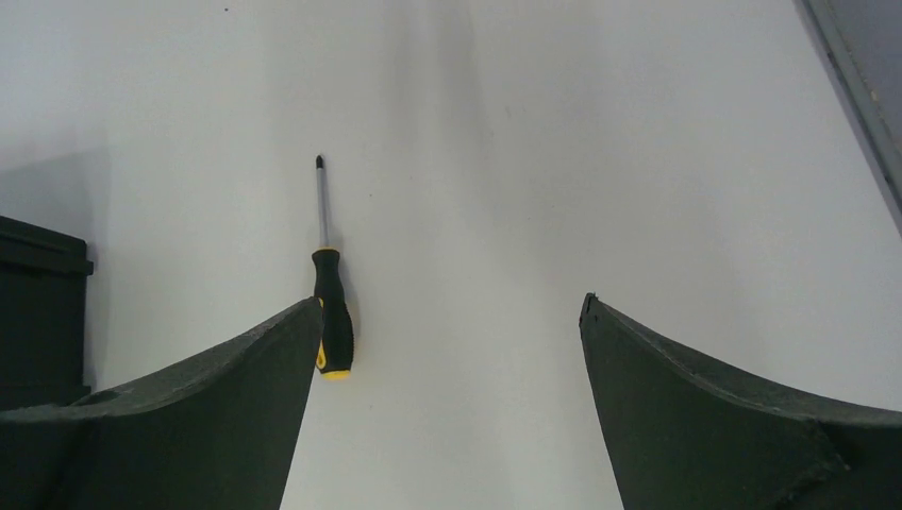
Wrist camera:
Suppose the bin at pixel [40, 308] gets bumped rightward in the photo. Does that move it toward the centre?
=> yes
Moving the bin at pixel [40, 308] the least distance sideways to touch a side border, which border, left or right, would it touch?
=> left
